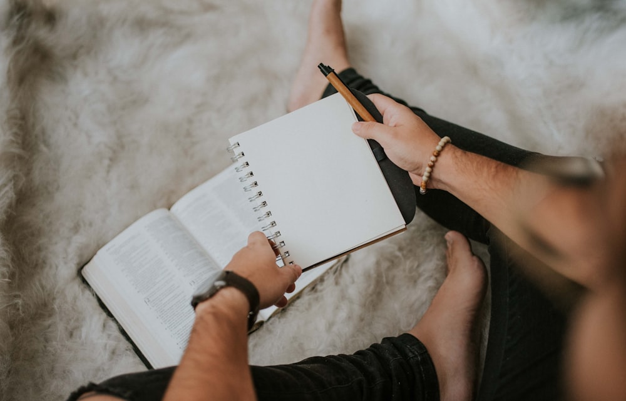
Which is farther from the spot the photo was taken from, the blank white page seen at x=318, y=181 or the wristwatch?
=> blank white page
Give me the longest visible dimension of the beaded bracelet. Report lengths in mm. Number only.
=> 72
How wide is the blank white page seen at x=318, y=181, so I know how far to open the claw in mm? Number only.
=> 148
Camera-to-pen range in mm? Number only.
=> 657
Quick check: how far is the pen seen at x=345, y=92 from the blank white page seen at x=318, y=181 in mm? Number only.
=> 110
